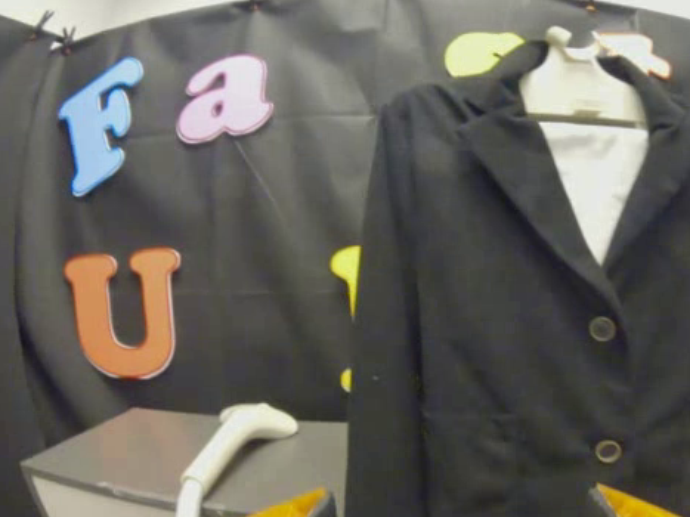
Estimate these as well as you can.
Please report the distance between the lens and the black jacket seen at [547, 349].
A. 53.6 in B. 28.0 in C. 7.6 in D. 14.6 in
D. 14.6 in

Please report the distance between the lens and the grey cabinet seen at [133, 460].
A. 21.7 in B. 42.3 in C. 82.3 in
A. 21.7 in

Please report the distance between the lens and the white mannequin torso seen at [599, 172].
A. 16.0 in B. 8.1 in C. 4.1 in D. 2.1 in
A. 16.0 in

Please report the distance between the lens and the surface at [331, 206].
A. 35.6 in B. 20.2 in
A. 35.6 in

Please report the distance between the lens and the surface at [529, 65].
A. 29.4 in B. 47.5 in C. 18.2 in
C. 18.2 in

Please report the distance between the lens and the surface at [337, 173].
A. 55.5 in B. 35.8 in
B. 35.8 in

